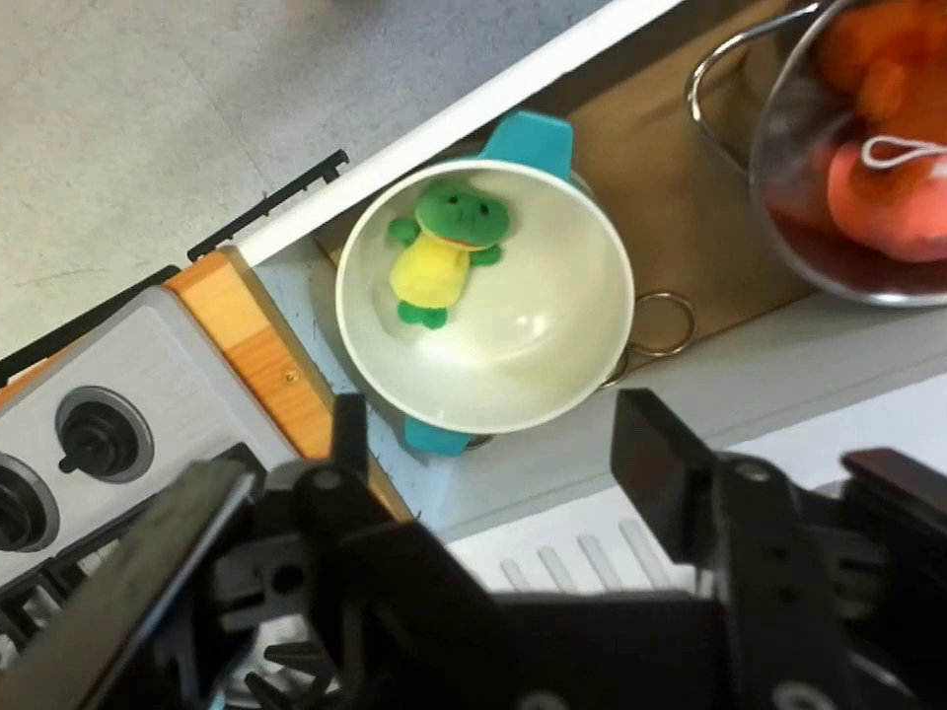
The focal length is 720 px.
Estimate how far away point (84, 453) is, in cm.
33.1
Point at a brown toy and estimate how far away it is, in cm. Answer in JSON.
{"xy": [910, 55], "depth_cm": 26.3}
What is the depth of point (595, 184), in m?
0.33
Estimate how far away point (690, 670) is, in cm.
8.0
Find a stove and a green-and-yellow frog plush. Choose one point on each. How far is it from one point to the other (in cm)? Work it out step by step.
Stove: at (138, 405), depth ≈ 32.2 cm
Green-and-yellow frog plush: at (454, 235), depth ≈ 33.5 cm
Offset in the image plane ≈ 16.2 cm
Depth offset = 33.5 - 32.2 = 1.3 cm
Distance = √(offset in the image plane² + depth offset²) = √(16.2² + 1.3²) = 16.3 cm
